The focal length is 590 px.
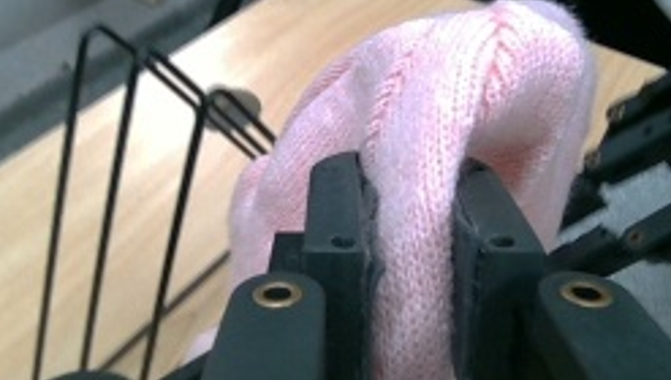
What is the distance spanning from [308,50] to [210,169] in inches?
5.91

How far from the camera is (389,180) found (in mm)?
94

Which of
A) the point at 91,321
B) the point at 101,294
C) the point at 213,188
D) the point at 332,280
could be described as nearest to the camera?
the point at 332,280

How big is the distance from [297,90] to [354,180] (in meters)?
0.364

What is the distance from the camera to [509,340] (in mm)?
80

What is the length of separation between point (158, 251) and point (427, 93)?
0.939 feet

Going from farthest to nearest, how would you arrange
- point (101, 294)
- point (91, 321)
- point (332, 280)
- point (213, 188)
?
point (213, 188) > point (101, 294) > point (91, 321) > point (332, 280)

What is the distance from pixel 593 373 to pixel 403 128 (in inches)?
1.97

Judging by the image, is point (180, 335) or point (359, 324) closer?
point (359, 324)

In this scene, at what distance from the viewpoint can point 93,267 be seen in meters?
0.344

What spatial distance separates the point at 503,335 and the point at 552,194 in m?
0.057

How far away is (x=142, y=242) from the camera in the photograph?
1.166 ft

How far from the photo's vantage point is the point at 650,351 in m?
0.061

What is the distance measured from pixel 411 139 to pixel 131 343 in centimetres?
26.4

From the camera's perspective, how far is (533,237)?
0.263 feet

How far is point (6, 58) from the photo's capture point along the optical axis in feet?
4.691

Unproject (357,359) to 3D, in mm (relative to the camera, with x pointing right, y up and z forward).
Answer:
(3, -23, 81)

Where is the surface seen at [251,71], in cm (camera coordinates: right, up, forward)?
(-6.7, 9.4, 46.7)

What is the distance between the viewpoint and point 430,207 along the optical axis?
90mm

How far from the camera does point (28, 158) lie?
0.401 meters

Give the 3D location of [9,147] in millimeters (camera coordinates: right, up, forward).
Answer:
(-685, 89, 1232)

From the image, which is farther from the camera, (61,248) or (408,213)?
(61,248)
